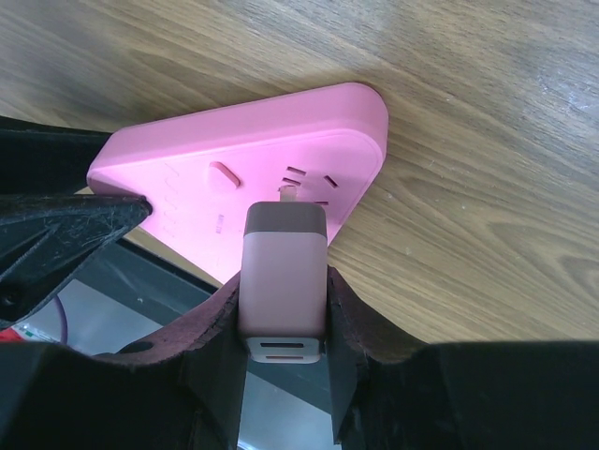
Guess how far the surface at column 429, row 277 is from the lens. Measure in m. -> Roughly 0.208 meters
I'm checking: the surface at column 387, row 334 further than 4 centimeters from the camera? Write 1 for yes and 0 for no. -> 1
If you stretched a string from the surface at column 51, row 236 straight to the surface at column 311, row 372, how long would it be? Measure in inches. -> Roughly 10.5 inches
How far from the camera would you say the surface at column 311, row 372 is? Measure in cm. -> Roughly 35.4 centimeters
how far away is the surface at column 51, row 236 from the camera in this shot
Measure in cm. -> Roughly 15.8 centimeters
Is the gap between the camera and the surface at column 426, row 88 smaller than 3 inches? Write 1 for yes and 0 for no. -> 0
